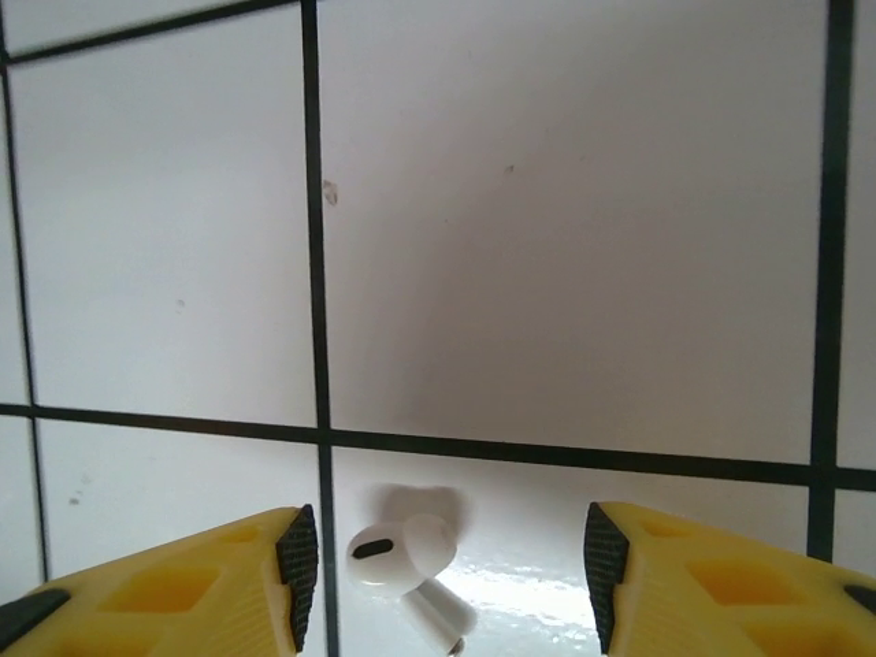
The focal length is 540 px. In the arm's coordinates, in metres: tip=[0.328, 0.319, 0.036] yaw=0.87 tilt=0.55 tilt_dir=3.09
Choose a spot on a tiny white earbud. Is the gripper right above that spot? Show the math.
Tiny white earbud: at (397, 550)
Where the gripper would land: (486, 491)
Error right in the image ≈ -0.018 m
Error up in the image ≈ -0.013 m
Image right, in the arm's axes = (cos(yaw), sin(yaw)) = (cos(0.87), sin(0.87)) = (0.645, 0.764)
Image up, in the arm's axes = (-sin(yaw), cos(yaw)) = (-0.764, 0.645)
Move = error right × image right + error up × image up = -0.018 × (0.645, 0.764) + (-0.013) × (-0.764, 0.645) = (-0.002, -0.022) m
New position = tip + move = (0.328, 0.319) + (-0.002, -0.022) = (0.326, 0.297) m
Length of the move = √((-0.002)² + (-0.022)²) = 0.022 m
Lined up (within 0.02 m)? 0.022 ≥ 0.02, so no
